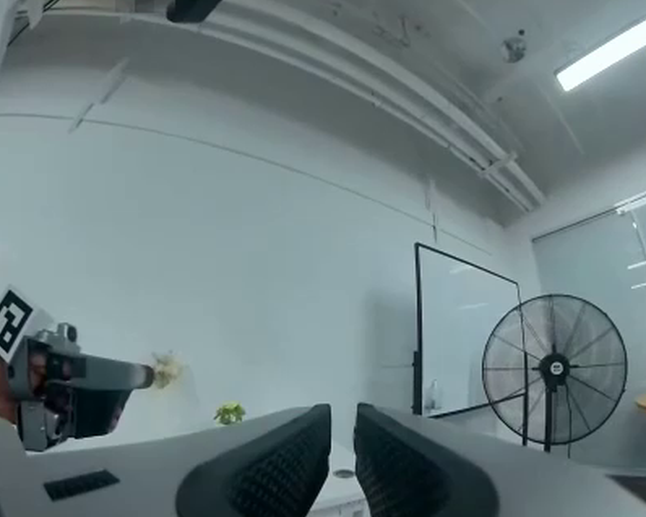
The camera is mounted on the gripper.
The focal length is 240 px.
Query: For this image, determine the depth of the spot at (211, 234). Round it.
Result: Maybe 1.1 meters.
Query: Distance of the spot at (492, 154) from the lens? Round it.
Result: Roughly 1.8 meters.
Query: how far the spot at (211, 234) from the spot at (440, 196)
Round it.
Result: That's roughly 1.9 meters.
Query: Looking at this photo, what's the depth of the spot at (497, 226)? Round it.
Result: Roughly 2.5 meters.
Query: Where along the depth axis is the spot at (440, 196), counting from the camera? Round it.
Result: Maybe 2.1 meters.
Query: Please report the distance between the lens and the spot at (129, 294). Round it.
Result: Roughly 0.9 meters from the viewpoint.
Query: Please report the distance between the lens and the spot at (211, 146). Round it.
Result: 1.3 meters from the camera.
